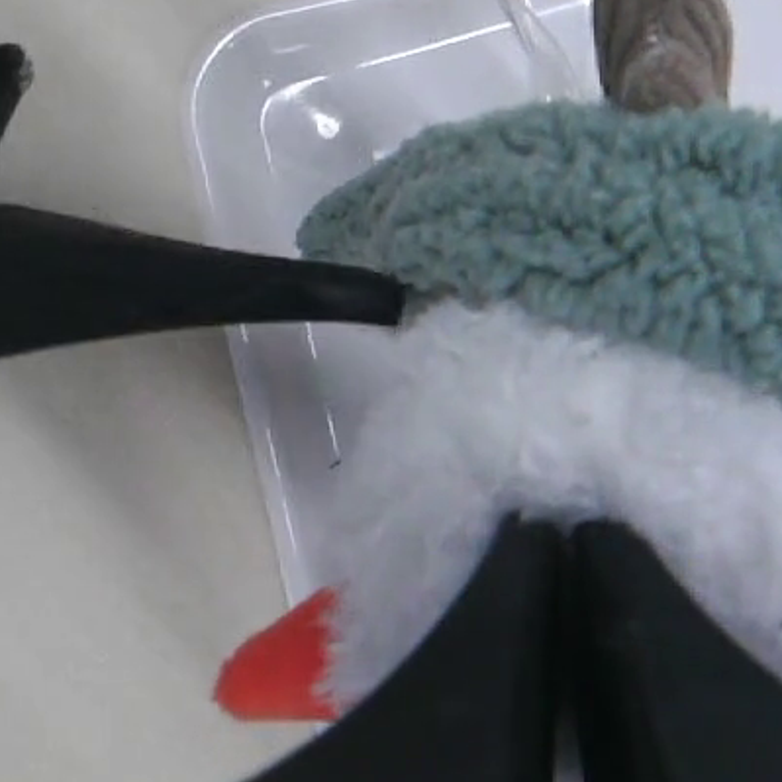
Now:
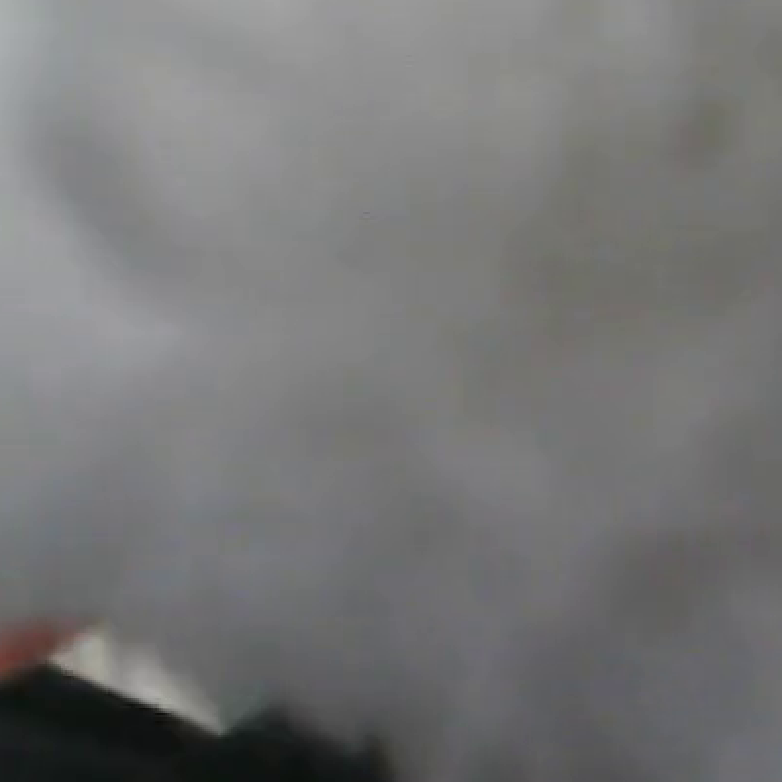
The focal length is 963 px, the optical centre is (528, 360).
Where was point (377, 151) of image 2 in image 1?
[336, 354]
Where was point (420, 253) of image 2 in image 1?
[346, 447]
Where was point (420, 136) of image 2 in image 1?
[373, 354]
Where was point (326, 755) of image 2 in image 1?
on the gripper
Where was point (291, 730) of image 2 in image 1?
on the gripper
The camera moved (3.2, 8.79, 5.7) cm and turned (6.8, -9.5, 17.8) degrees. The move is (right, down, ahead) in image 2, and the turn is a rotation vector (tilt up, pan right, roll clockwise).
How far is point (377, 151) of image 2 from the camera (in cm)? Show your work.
Same point in image 1: (336, 354)
Lens distortion: small
With the camera's turn undone = (336, 354) rotated by (-6.8, 9.5, -17.8) degrees = (520, 500)
Shift in y = 500 - 151 = 349 px
Pixels from centre = 500 - 360 = 140 px
Depth = (focal length * move down - pixels from centre * move ahead) / shift = (963 * 8.79 - 140 * 5.7) / 349 = (8464.77 - 798) / 349 = 7666.77 / 349 = 22.0 cm
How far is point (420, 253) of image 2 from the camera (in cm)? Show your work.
Same point in image 1: (346, 447)
Lens distortion: small
With the camera's turn undone = (346, 447) rotated by (-6.8, 9.5, -17.8) degrees = (556, 588)
Shift in y = 588 - 253 = 335 px
Pixels from centre = 588 - 360 = 228 px
Depth = (focal length * move down - pixels from centre * move ahead) / shift = (963 * 8.79 - 228 * 5.7) / 335 = (8464.77 - 1299.6) / 335 = 7165.17 / 335 = 21.4 cm
